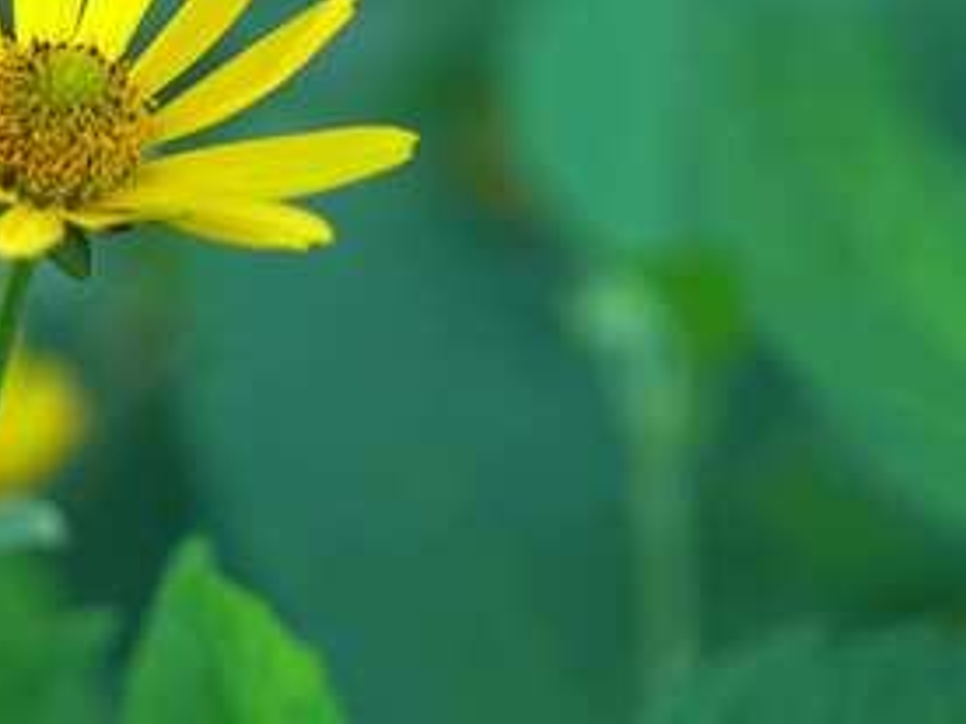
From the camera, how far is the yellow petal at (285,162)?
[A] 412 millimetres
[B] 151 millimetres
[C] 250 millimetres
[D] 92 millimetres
A
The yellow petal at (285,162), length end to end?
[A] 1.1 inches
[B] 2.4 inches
A
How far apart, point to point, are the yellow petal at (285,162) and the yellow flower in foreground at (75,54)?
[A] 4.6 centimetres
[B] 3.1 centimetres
A
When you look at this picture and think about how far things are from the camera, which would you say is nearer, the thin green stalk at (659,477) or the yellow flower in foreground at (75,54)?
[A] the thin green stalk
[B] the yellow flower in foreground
B
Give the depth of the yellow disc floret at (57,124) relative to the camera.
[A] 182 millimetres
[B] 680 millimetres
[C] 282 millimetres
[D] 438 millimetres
D
